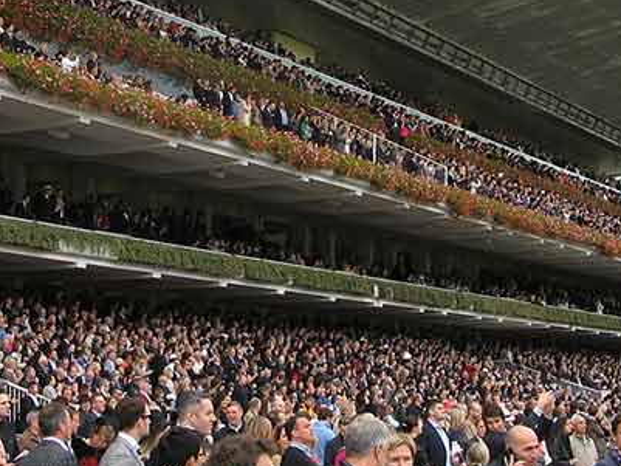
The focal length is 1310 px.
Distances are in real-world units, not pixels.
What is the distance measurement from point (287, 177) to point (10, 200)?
6.56 metres

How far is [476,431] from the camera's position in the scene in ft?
50.7

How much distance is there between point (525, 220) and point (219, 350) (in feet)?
47.7

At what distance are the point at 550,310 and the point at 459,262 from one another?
3.74 meters

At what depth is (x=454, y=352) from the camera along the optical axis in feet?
117

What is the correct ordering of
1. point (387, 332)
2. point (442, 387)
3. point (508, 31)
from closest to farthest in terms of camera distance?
point (442, 387) < point (387, 332) < point (508, 31)

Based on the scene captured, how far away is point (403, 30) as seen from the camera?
42.8m

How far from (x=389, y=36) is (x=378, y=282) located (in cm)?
1279

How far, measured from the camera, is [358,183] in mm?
30416

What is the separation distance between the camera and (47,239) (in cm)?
2323

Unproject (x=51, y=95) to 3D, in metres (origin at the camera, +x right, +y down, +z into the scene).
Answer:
(-4.48, -2.39, 22.50)

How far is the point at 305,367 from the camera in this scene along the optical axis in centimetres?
2663

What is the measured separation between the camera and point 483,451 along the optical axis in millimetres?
11554

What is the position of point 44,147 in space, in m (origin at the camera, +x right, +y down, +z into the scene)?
(-5.47, -1.75, 26.71)

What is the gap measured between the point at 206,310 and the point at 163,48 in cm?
611

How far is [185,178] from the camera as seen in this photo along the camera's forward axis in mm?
30322

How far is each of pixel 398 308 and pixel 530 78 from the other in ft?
61.0

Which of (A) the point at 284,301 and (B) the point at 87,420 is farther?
(A) the point at 284,301

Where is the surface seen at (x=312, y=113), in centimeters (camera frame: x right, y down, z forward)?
(3, -283, 3099)

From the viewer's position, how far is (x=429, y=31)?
4338 centimetres

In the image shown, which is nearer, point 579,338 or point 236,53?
point 236,53

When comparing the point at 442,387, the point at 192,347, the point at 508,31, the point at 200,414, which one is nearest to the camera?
the point at 200,414

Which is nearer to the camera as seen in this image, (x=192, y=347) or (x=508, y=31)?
(x=192, y=347)
